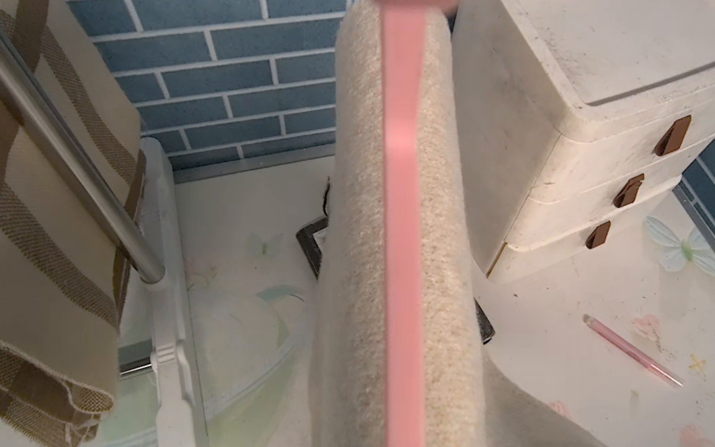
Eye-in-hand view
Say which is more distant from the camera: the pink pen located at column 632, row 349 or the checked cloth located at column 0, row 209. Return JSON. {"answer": "pink pen"}
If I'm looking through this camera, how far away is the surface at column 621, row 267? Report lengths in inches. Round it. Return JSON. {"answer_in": 22}
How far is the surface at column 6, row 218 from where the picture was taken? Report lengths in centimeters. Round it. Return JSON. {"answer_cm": 29}
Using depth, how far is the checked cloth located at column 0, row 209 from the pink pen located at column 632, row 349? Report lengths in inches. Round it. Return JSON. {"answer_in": 23}
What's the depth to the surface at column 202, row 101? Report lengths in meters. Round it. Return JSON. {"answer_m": 0.57}
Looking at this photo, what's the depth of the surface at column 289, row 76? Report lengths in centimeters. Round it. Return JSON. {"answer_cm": 57}
